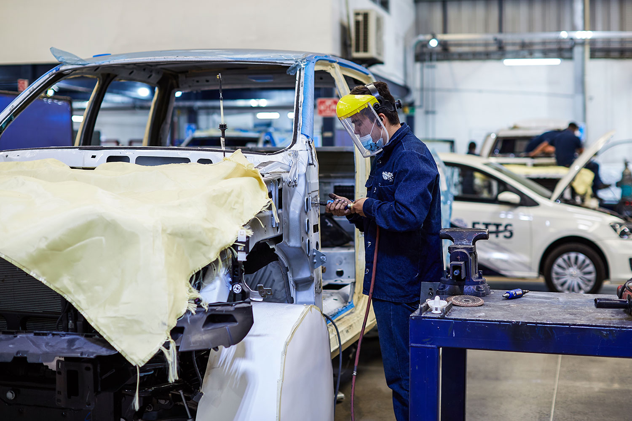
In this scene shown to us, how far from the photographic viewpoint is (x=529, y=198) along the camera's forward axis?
23.9 ft

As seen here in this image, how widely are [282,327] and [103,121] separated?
21.1 meters

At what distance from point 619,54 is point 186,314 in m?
19.4

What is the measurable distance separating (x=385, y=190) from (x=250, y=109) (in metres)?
18.9

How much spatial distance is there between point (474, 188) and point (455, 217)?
53 cm

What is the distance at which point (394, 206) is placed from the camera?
2.94 meters

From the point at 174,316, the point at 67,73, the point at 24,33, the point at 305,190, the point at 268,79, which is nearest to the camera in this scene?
the point at 174,316

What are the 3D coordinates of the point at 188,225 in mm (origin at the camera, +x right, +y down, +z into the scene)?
(-430, 50, 2094)

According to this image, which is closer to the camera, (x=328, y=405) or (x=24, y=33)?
(x=328, y=405)

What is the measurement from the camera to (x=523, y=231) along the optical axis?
7250 millimetres

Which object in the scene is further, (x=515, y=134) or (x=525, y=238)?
(x=515, y=134)

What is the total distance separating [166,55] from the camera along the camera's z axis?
3.74 metres

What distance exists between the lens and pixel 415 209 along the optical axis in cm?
289

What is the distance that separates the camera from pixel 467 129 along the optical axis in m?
19.4

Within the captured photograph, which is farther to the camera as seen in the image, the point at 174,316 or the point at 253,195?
the point at 253,195

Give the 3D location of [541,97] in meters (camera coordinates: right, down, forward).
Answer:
(6.82, -3.40, 18.77)

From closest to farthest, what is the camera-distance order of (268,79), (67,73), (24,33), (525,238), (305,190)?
(305,190) → (67,73) → (268,79) → (525,238) → (24,33)

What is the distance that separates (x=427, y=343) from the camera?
227 centimetres

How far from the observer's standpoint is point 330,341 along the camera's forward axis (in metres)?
3.20

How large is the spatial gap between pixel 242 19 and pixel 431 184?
26.6ft

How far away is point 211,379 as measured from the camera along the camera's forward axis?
2.36 metres

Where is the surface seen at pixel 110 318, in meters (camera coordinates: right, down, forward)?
(-0.64, 0.34, 1.93)

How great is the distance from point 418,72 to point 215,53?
53.1 ft
